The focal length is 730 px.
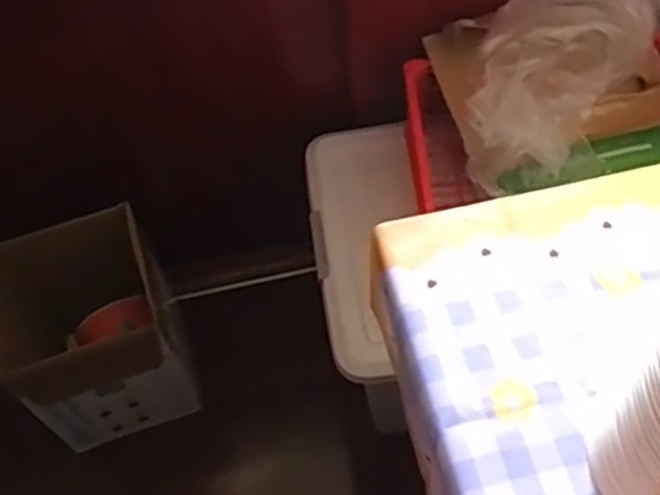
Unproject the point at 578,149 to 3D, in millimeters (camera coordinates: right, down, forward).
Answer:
(323, -127, 938)

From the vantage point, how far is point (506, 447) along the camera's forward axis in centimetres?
52.5

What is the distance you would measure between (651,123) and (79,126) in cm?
81.6

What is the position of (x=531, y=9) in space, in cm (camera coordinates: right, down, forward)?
(26.3, -31.1, 94.2)

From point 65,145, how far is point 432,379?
77.1 cm

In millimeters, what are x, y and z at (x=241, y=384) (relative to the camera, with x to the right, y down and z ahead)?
(-186, 290, 1544)

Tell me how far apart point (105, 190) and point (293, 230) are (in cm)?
36.8

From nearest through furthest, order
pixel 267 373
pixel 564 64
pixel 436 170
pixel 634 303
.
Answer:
1. pixel 634 303
2. pixel 564 64
3. pixel 436 170
4. pixel 267 373

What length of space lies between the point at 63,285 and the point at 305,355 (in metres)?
0.544

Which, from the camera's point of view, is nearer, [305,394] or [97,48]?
[97,48]

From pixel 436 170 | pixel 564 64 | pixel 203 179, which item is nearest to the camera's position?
pixel 564 64

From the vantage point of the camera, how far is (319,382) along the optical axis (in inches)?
61.68

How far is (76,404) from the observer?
1155 mm

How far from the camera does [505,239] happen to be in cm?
62.9

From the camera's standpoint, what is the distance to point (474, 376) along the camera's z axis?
0.561 m

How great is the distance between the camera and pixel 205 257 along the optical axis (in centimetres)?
139.7

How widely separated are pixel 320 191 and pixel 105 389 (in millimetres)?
458

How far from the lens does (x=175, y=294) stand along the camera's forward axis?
142.5cm

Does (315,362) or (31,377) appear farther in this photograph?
(315,362)

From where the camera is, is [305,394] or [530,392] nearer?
[530,392]

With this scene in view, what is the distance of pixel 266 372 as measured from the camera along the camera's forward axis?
1.544 metres

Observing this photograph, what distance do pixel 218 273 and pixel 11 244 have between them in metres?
0.407

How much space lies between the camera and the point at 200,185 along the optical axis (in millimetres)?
1289
